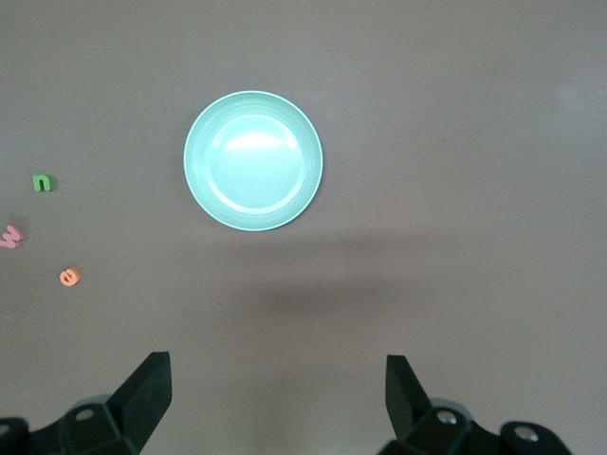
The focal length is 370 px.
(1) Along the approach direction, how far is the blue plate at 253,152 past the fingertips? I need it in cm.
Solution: Close to 40.0 centimeters.
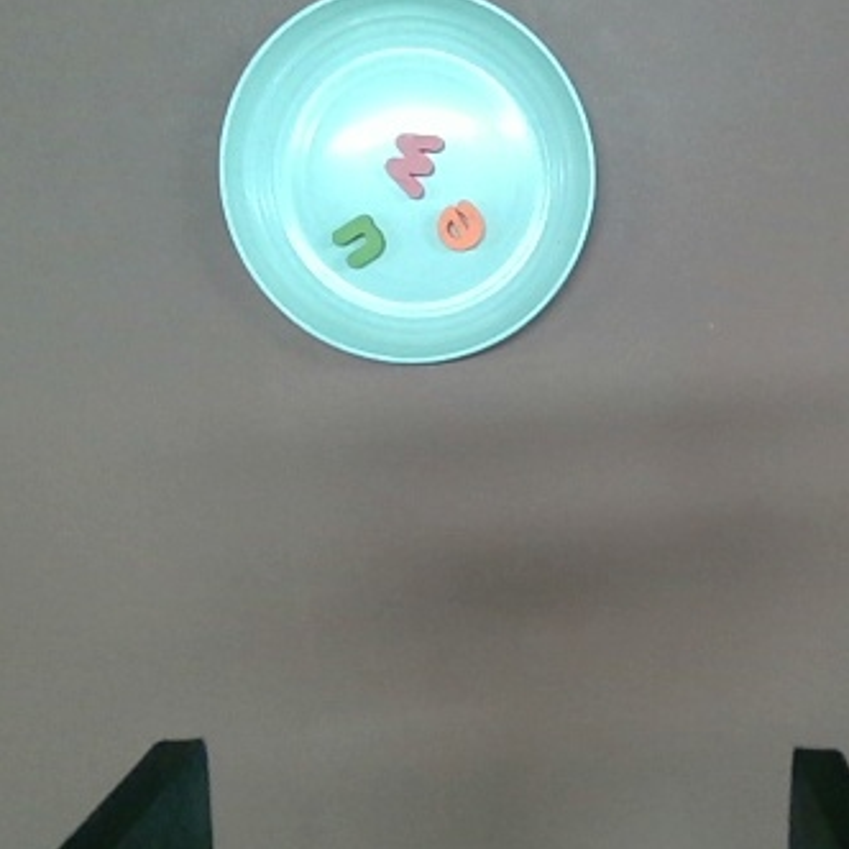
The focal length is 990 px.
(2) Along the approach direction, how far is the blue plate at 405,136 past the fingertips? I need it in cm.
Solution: Close to 40.1 centimeters.
